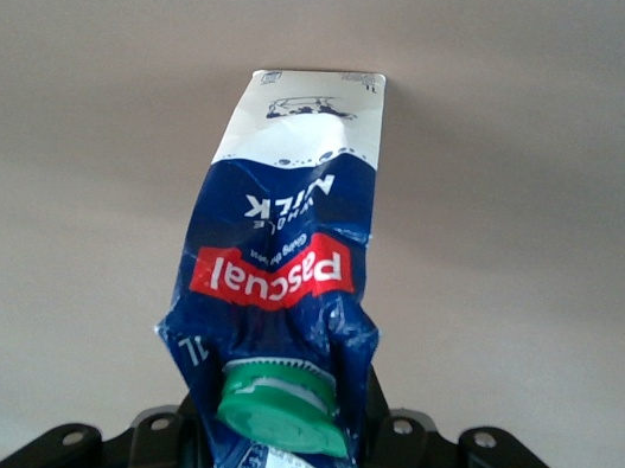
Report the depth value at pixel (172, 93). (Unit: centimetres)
around 27.1 centimetres
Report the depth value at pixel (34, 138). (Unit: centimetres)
around 30.3 centimetres
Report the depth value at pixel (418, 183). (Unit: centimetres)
around 29.0 centimetres
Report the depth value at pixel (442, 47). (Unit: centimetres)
around 23.7 centimetres
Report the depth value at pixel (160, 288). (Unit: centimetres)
around 38.1 centimetres
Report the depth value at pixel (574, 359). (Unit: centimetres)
around 37.7 centimetres
